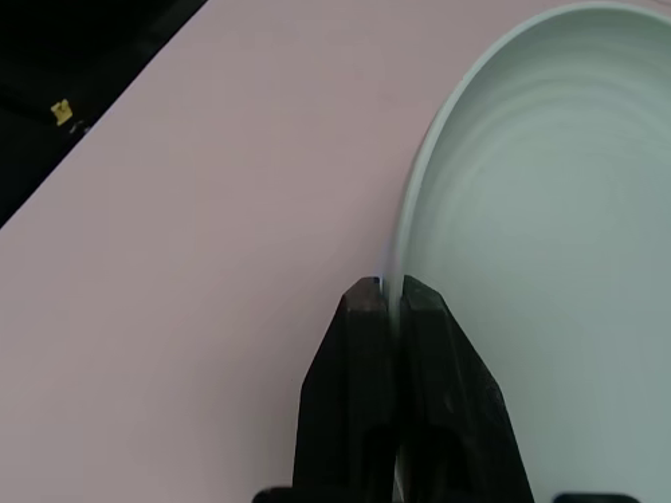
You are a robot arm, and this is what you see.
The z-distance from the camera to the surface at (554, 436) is 15.5cm.
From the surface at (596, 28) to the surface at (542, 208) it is 5.7cm.
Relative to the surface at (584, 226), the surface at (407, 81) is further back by 13.4cm.
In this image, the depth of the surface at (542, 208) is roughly 16.1cm.
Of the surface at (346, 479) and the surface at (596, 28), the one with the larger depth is the surface at (596, 28).
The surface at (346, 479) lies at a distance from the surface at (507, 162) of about 11.6cm.
